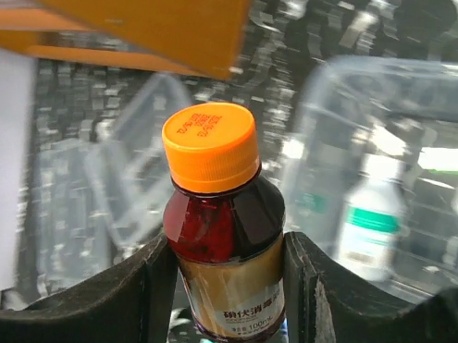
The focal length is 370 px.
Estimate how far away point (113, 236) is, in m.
0.55
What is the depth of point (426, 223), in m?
0.30
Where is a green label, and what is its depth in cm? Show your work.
Location: (360, 217)
Edges: (347, 215), (399, 226)
Apparent size = sqrt((399 - 347)^2 + (226 - 215)^2) = 53 px
Real size: about 4.1 cm
Distance from the camera = focal length * real size / apparent size = 370 * 4.1 / 53 = 28.6 cm
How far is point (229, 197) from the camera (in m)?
0.11
